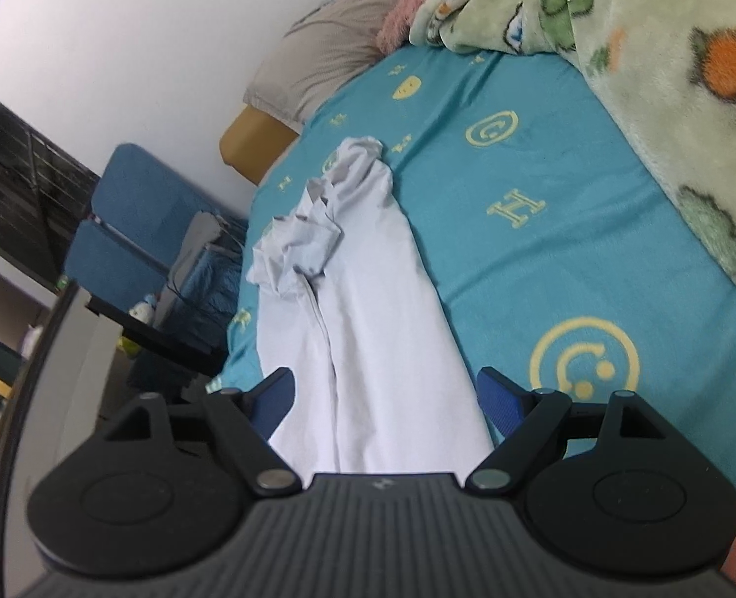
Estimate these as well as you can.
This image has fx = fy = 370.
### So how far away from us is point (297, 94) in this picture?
I'd say 35.5 in.

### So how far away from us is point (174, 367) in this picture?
I'd say 48.9 in.

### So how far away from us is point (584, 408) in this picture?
I'd say 3.3 in.

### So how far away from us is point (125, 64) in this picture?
I'd say 34.9 in.

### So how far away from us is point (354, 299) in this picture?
I'd say 15.2 in.

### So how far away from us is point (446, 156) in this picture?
I'd say 17.2 in.

